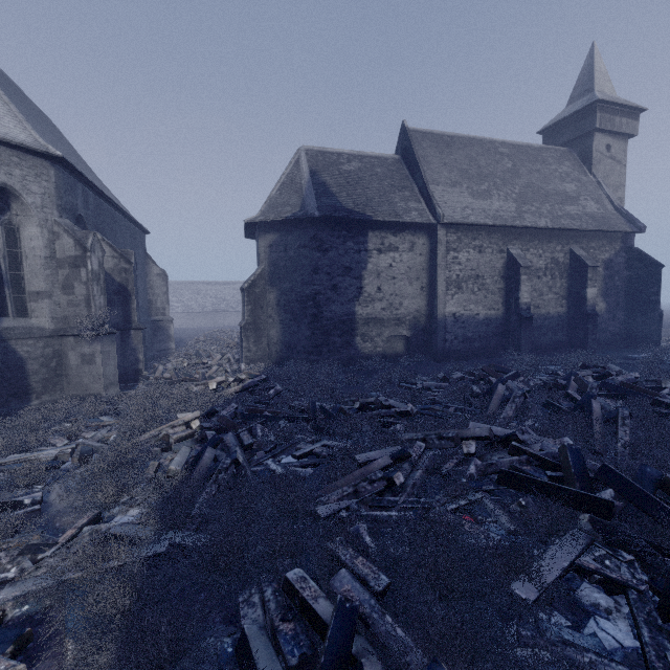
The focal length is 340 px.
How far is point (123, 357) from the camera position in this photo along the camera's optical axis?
43.5 ft

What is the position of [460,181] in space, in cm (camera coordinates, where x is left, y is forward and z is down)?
(-686, 1838, -841)

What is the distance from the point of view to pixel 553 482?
16.0ft

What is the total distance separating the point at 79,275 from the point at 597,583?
519 inches

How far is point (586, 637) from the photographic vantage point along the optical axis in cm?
287

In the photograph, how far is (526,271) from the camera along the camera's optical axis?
55.5 ft

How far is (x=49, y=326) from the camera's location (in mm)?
10062

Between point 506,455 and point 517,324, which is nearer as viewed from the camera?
point 506,455

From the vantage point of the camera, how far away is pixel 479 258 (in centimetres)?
1727

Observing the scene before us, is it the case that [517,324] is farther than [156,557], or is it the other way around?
[517,324]

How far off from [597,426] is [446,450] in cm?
336

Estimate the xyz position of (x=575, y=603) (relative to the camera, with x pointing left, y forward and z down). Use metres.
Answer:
(-2.34, 3.26, 2.61)

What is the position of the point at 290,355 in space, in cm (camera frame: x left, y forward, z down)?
(221, 1667, 102)

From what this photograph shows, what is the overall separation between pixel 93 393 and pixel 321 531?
9.72m

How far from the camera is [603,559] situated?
11.9 ft

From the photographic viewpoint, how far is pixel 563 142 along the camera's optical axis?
75.8 ft

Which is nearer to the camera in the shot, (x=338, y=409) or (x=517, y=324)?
(x=338, y=409)

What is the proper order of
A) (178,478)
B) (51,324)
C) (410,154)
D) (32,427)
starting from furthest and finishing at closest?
(410,154) → (51,324) → (32,427) → (178,478)

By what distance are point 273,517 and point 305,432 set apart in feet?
11.1

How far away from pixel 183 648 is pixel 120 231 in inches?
680

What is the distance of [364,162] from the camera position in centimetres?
1867

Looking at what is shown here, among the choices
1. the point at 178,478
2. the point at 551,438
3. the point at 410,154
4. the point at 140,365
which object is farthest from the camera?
the point at 410,154

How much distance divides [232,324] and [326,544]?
63681mm
